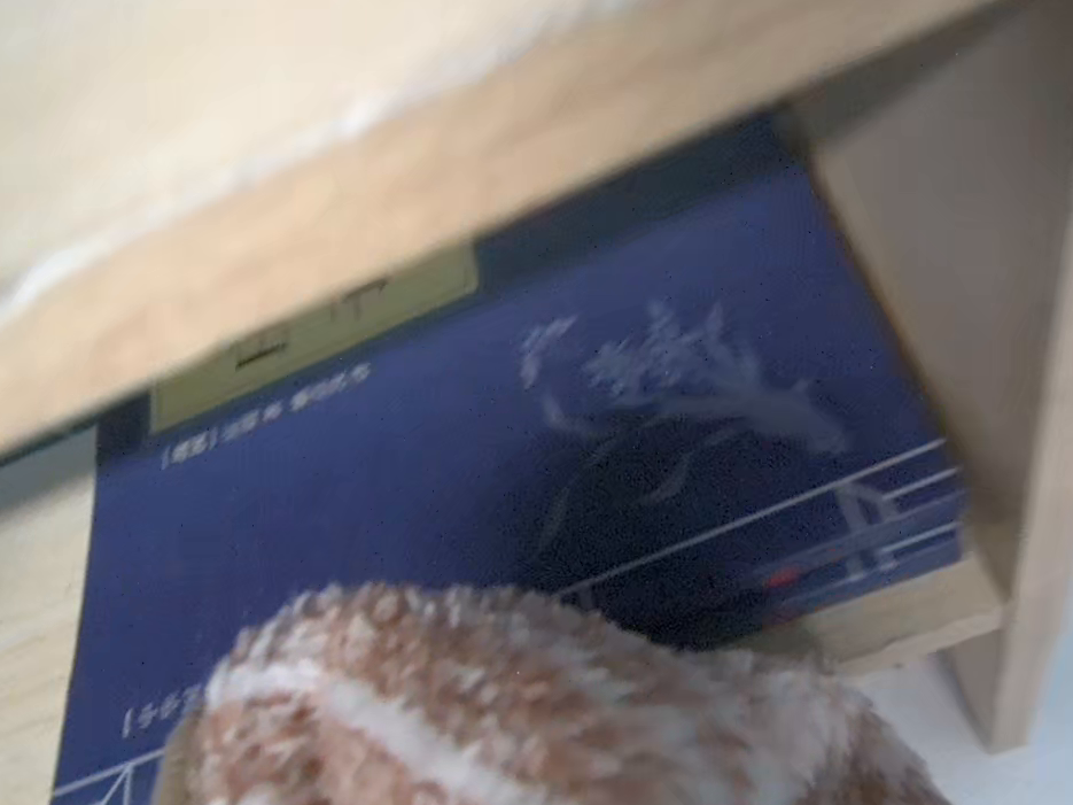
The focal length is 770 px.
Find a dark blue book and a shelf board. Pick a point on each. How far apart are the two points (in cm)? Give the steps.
Dark blue book: pixel (643, 435), depth ≈ 15.4 cm
Shelf board: pixel (253, 23), depth ≈ 6.4 cm
Gap in the image plane ≈ 4.9 cm
Depth gap = 15.4 - 6.4 = 9.0 cm
Total distance = sqrt(gap in the image plane^2 + depth gap^2) = sqrt(4.9^2 + 9.0^2) = 10.2 cm
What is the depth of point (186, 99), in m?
0.062
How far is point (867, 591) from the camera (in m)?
0.145
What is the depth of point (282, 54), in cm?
6.0
